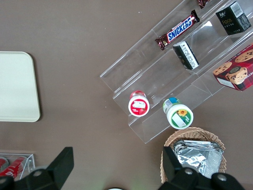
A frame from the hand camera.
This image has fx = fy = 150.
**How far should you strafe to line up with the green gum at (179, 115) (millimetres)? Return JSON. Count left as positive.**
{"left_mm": -121}

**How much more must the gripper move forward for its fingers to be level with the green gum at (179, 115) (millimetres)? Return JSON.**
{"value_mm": 177}

